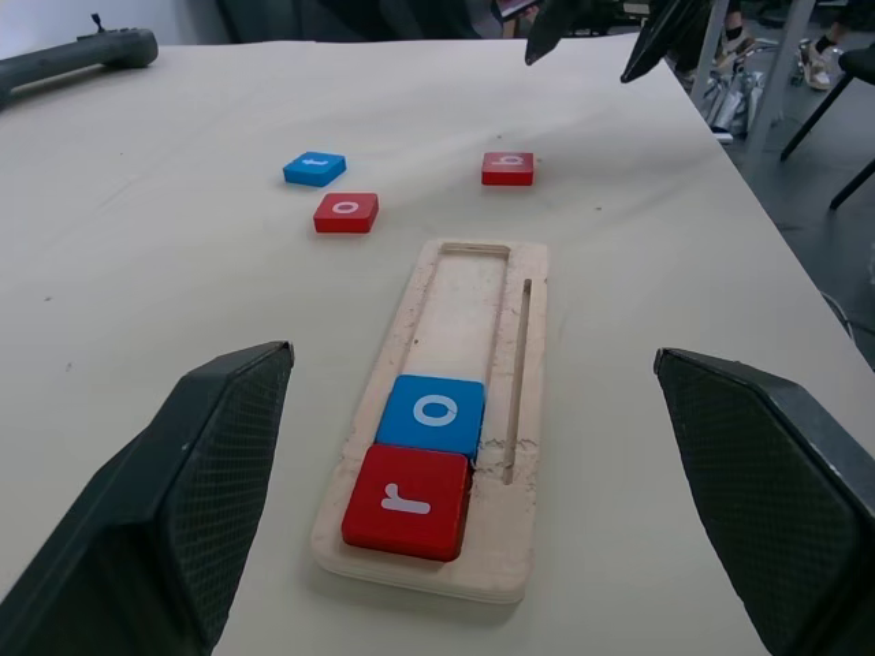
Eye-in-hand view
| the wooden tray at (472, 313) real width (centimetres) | 6.0 |
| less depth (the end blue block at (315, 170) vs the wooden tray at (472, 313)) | wooden tray |
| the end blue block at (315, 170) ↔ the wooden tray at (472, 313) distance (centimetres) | 18.1 |
